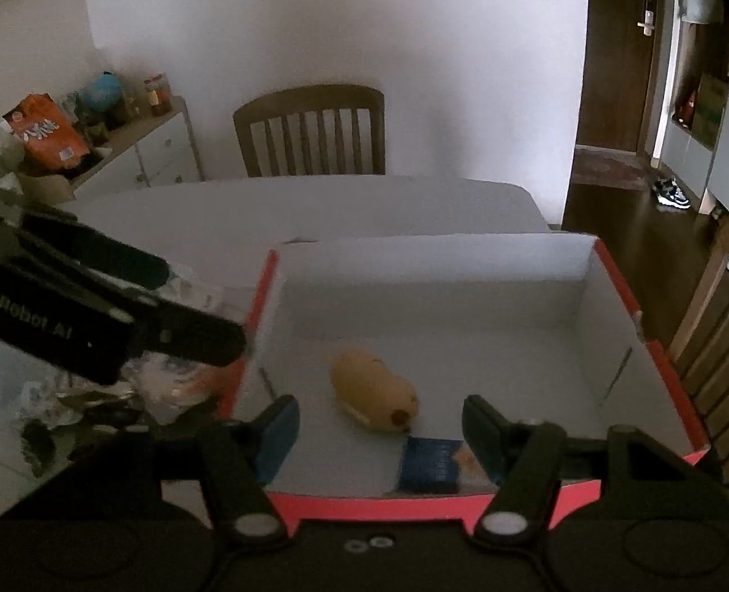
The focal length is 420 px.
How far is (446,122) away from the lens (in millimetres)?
1080

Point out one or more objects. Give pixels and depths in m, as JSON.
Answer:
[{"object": "small dark-blue packet", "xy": [430, 463], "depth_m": 0.284}]

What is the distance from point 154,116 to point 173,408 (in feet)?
3.555

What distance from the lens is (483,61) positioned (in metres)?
0.926

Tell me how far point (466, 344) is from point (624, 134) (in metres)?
2.691

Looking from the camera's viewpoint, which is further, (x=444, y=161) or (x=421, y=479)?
(x=444, y=161)

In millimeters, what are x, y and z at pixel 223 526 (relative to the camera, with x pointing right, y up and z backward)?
(-22, -35, -55)

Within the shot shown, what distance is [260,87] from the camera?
1045 mm

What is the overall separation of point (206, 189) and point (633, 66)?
260.8cm

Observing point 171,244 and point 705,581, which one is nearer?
point 705,581

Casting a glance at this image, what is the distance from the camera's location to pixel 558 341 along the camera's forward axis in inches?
14.95

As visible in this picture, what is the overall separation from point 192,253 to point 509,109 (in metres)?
0.893

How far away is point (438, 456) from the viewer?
28.7 cm

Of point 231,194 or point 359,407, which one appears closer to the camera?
point 359,407

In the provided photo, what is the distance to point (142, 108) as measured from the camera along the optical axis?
106.8cm

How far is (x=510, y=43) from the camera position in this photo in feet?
2.874

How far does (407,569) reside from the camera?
4.6cm

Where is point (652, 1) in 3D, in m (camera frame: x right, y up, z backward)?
(1.660, 1.791, -1.597)
